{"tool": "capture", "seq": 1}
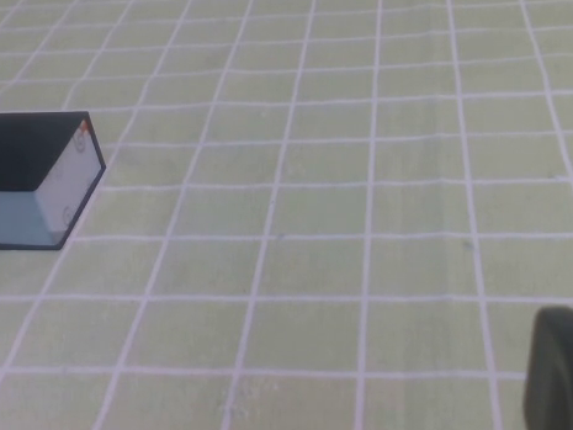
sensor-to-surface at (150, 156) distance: 43.9 cm
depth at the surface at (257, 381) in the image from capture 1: 30.3 cm
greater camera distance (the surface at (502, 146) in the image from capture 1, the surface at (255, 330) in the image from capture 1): the surface at (502, 146) in the image from capture 1
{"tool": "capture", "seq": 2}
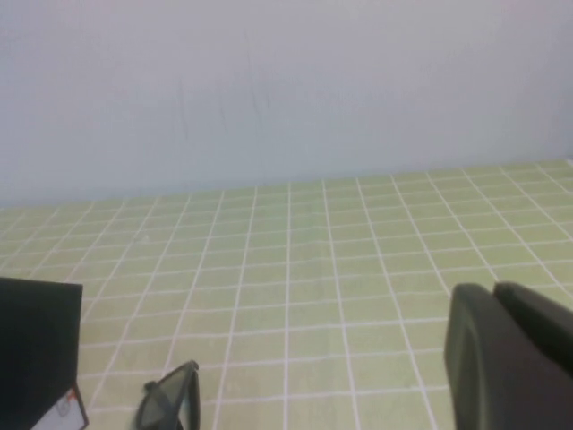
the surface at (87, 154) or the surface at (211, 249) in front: the surface at (211, 249)
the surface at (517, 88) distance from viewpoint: 74.7 cm
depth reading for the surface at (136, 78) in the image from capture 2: 73.2 cm
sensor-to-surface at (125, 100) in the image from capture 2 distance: 74.6 cm
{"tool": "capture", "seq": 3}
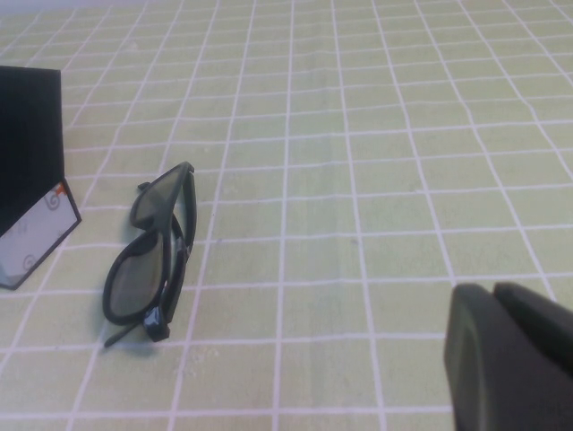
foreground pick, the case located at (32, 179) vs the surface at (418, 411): the surface at (418, 411)
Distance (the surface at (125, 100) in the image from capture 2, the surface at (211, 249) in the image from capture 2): 25.5 cm
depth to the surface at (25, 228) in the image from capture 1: 37.2 cm
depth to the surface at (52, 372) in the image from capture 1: 31.9 cm
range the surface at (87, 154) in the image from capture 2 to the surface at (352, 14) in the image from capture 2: 41.5 cm
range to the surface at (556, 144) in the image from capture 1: 40.5 cm
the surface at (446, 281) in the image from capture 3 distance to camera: 32.4 cm
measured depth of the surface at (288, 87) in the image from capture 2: 73.9 cm
